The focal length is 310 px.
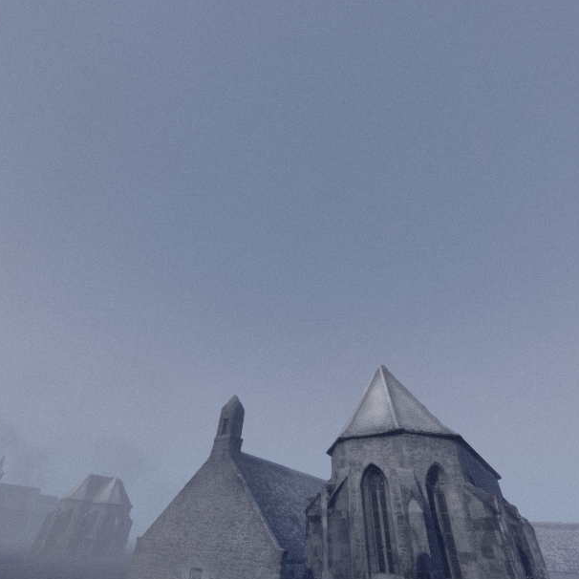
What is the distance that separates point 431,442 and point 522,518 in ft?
37.3

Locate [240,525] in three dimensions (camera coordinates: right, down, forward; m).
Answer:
(-2.99, 14.93, 18.08)

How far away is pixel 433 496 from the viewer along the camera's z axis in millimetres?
12018

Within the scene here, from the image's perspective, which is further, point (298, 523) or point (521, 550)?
point (298, 523)

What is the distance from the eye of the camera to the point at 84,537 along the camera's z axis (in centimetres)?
5243

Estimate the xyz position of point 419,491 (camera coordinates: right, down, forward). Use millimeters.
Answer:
(5111, 8200, 11562)

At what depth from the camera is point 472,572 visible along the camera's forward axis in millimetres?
10318

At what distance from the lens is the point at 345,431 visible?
14454 mm

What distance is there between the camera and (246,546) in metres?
17.0

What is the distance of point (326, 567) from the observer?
1087cm

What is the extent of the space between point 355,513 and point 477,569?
14.3ft

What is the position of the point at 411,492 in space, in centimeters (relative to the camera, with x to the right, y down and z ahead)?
(441, 760, 1067)

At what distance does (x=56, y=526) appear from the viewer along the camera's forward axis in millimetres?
52339

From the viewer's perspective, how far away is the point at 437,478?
1245 centimetres

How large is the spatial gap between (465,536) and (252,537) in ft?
39.2

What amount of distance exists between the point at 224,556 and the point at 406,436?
1415cm

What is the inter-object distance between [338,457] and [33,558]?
184ft

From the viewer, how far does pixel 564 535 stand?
153 ft

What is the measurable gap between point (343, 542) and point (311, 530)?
319 cm

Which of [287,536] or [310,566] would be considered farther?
[287,536]

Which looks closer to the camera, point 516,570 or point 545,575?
point 516,570

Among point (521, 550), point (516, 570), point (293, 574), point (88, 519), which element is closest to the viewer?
point (516, 570)

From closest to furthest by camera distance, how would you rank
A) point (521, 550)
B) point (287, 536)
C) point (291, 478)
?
point (521, 550)
point (287, 536)
point (291, 478)
